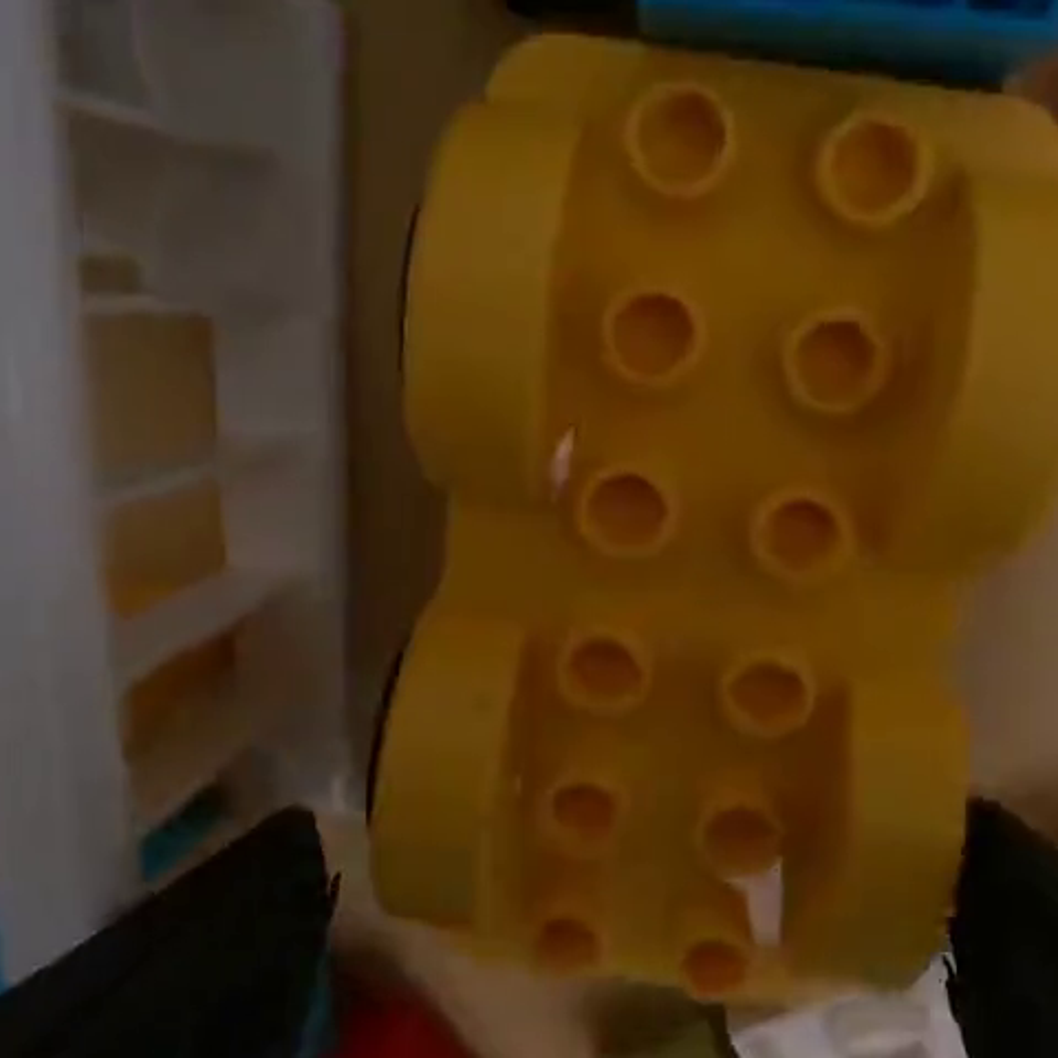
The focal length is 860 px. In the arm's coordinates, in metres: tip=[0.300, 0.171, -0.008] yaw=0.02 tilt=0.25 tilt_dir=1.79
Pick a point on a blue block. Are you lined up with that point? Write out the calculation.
Blue block: pixel (957, 42)
Spot straight below the gripper: (636, 849)
Error right in the picture ~ 0.028 m
Error up in the picture ~ 0.077 m
Picture right, in the arm's axes = (cos(yaw), sin(yaw)) = (cos(0.02), sin(0.02)) = (1.000, 0.020)
Picture up, in the arm's axes = (-sin(yaw), cos(yaw)) = (-0.020, 1.000)
Move = error right * picture right + error up * picture up = 0.028 * (1.000, 0.020) + 0.077 * (-0.020, 1.000) = (0.026, 0.078) m
Target = tip + move = (0.300, 0.171) + (0.026, 0.078) = (0.326, 0.249) m
Distance to move = sqrt(0.026**2 + 0.078**2) = 0.082 m
Lined up (within 0.02 m)? 0.082 >= 0.02, so no
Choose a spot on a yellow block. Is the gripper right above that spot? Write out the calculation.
Yellow block: pixel (761, 329)
Spot straight below the gripper: (636, 849)
Error right in the picture ~ 0.011 m
Error up in the picture ~ 0.055 m
Picture right, in the arm's axes = (cos(yaw), sin(yaw)) = (cos(0.02), sin(0.02)) = (1.000, 0.020)
Picture up, in the arm's axes = (-sin(yaw), cos(yaw)) = (-0.020, 1.000)
Move = error right * picture right + error up * picture up = 0.011 * (1.000, 0.020) + 0.055 * (-0.020, 1.000) = (0.010, 0.055) m
Target = tip + move = (0.300, 0.171) + (0.010, 0.055) = (0.310, 0.226) m
Distance to move = sqrt(0.010**2 + 0.055**2) = 0.056 m
Lined up (within 0.02 m)? 0.056 >= 0.02, so no
